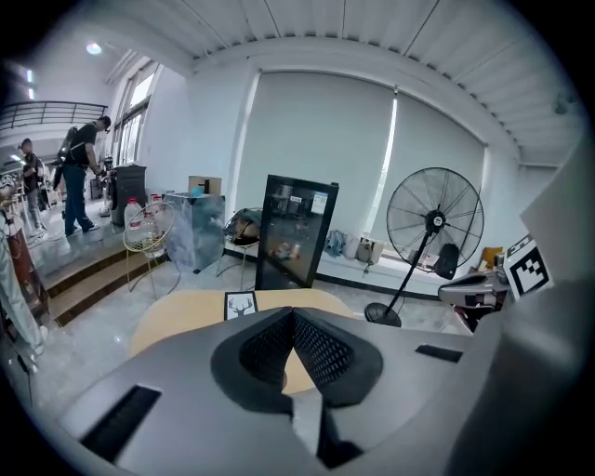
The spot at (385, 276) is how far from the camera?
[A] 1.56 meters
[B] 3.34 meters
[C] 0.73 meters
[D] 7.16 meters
A
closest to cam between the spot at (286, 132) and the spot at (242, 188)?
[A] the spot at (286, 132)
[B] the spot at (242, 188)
A
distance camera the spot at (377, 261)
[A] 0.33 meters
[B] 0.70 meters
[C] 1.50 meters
C
